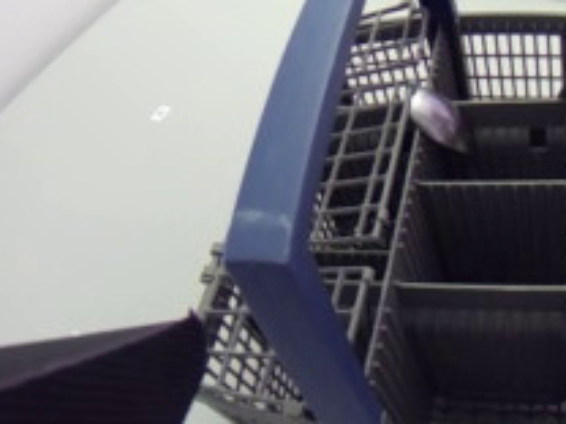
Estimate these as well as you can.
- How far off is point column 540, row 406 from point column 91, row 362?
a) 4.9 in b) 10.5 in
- b)
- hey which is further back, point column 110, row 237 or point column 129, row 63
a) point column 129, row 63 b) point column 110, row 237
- a)
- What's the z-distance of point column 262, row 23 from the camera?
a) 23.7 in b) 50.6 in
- a)
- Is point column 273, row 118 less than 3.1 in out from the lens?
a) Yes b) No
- b)
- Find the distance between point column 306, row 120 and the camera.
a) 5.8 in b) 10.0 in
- a)
